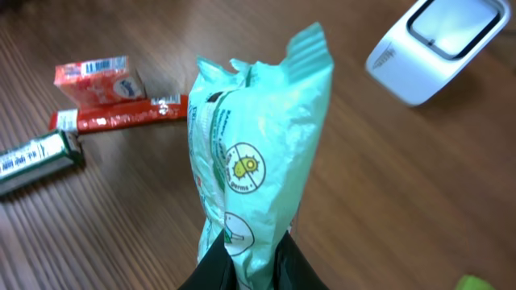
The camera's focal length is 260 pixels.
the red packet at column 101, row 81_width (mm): 49
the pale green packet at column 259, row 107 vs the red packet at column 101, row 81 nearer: pale green packet
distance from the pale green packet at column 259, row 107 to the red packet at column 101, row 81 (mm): 259
